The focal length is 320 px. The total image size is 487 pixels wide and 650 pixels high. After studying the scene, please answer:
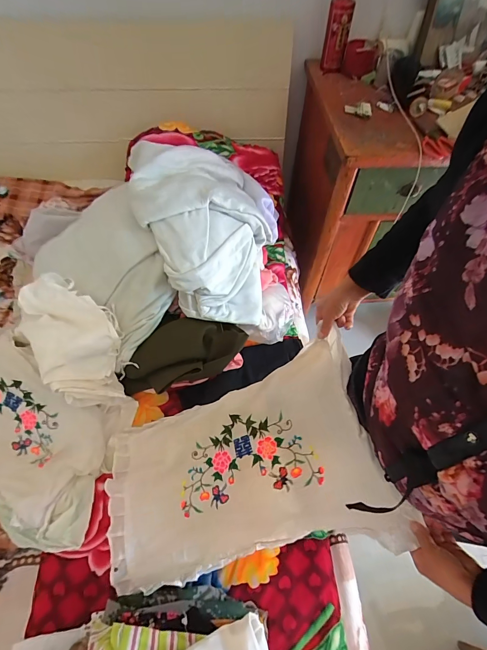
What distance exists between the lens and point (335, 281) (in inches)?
50.34

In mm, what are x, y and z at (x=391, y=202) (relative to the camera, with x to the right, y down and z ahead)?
(467, -383, 1019)

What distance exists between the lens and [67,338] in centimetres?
73.8

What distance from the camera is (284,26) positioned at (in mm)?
979

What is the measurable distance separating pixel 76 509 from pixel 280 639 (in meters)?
0.513

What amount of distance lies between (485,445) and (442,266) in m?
0.151

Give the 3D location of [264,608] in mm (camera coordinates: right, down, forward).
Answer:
(42, 568, 608)

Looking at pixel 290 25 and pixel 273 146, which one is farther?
pixel 273 146

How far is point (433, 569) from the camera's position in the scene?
1.421 feet

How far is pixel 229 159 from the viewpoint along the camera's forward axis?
1.165 metres

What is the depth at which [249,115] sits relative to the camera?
1.338 metres

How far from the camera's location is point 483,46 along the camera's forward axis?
1074 millimetres

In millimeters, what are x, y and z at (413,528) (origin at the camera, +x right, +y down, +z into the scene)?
(272, 326, 489)

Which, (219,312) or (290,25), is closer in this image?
(219,312)

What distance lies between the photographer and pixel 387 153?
0.884 m

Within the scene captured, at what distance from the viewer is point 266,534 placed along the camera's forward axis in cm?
60.1

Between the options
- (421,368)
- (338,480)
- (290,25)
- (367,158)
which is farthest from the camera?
(290,25)

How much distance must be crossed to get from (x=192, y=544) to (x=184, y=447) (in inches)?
7.93

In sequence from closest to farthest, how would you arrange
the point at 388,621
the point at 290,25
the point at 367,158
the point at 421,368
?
the point at 421,368
the point at 367,158
the point at 290,25
the point at 388,621

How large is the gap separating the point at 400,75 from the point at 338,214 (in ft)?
1.782

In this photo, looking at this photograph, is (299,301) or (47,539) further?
(299,301)

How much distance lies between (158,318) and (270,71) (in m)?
0.958

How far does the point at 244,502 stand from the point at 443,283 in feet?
1.931
